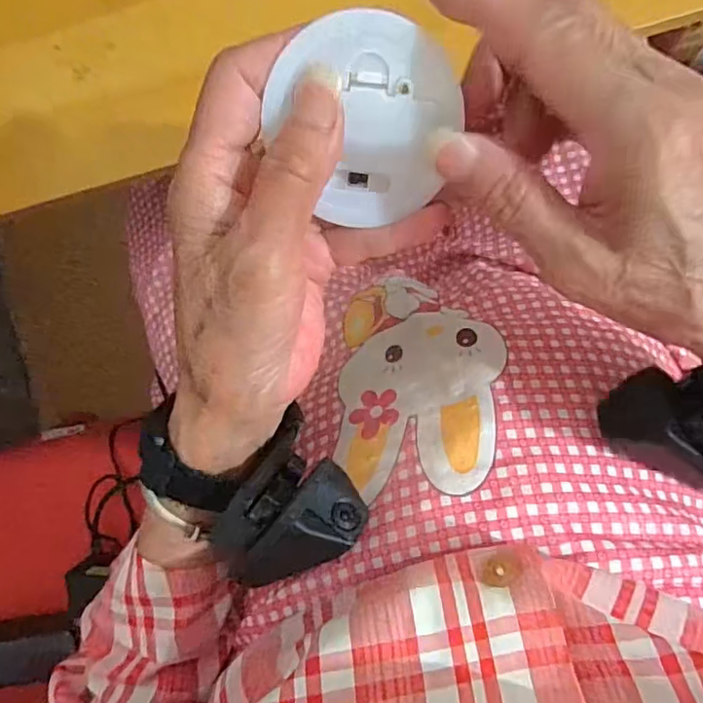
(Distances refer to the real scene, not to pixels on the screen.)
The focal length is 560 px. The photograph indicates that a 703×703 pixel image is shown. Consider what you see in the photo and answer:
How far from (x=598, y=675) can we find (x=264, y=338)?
0.477ft

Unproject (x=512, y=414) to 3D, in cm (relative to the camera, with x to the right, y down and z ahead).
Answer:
(7.0, 2.7, 23.7)

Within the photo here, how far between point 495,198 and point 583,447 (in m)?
0.12

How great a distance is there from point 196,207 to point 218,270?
2.4 centimetres

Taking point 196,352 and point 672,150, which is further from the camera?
point 196,352

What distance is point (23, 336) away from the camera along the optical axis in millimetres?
979

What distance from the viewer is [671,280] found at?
0.547 ft

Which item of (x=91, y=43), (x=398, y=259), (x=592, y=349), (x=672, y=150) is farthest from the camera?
(x=398, y=259)

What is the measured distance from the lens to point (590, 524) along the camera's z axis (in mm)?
212

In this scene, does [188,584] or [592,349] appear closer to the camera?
[188,584]

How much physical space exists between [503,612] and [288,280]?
126mm

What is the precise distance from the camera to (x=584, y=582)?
0.19 meters

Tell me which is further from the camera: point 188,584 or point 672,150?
point 188,584

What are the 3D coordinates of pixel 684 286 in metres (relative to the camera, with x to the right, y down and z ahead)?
(0.102, -0.020, 0.167)

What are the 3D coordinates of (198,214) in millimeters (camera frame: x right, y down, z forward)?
(-50, -44, 185)

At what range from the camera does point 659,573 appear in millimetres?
201

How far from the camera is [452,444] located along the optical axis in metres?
0.23

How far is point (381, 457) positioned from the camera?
0.805 ft

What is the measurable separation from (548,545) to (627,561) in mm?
28

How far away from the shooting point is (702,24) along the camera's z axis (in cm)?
53.7

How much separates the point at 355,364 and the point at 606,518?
14.0 cm

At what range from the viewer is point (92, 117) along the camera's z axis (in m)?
0.37

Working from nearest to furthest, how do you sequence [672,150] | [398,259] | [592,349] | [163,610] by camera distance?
[672,150], [163,610], [592,349], [398,259]
